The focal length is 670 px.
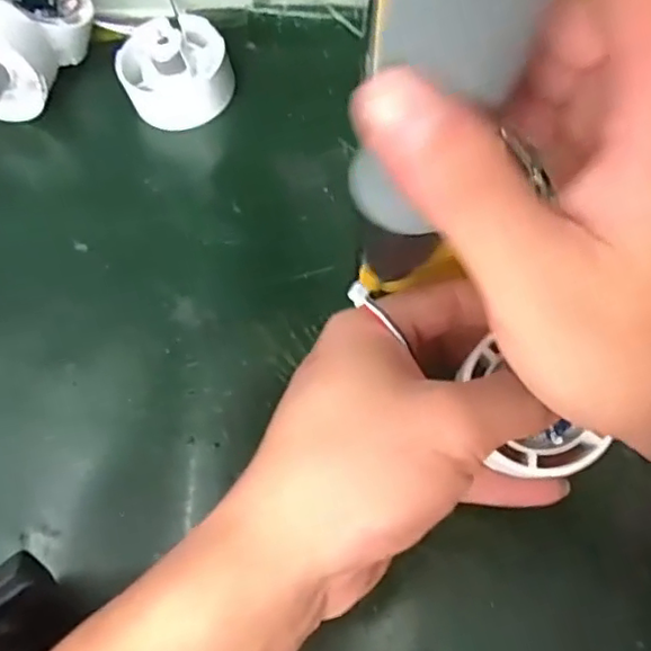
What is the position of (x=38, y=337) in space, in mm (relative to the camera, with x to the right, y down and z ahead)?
(-123, 5, 293)

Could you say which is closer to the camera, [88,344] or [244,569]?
[244,569]

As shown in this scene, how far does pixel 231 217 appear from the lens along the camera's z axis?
0.31 meters

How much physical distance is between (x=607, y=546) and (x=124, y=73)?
306 mm

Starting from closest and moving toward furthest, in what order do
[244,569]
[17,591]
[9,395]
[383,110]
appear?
[383,110] < [244,569] < [17,591] < [9,395]

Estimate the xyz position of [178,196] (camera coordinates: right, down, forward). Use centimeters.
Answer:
(-7.0, -6.1, 32.3)

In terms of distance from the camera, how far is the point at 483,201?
14.2cm

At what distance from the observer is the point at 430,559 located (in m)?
0.25

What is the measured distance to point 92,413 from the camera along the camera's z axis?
0.899 ft

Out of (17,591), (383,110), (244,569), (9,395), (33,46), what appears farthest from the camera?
(33,46)

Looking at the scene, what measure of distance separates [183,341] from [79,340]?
0.05m

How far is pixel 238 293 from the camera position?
0.965 ft

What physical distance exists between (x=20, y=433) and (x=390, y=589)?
158 millimetres

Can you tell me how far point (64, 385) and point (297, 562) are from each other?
15.3cm

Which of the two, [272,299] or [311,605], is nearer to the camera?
[311,605]

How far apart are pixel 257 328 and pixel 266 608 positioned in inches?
5.38

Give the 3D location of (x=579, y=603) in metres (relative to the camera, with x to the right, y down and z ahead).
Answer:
(0.094, 0.103, 0.240)

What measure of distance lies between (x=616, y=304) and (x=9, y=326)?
253 mm

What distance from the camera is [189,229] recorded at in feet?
1.02

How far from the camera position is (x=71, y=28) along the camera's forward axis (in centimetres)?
35.1

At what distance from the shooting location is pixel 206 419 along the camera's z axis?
265 mm

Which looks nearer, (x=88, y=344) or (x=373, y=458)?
(x=373, y=458)

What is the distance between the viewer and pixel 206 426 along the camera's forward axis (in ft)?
0.87
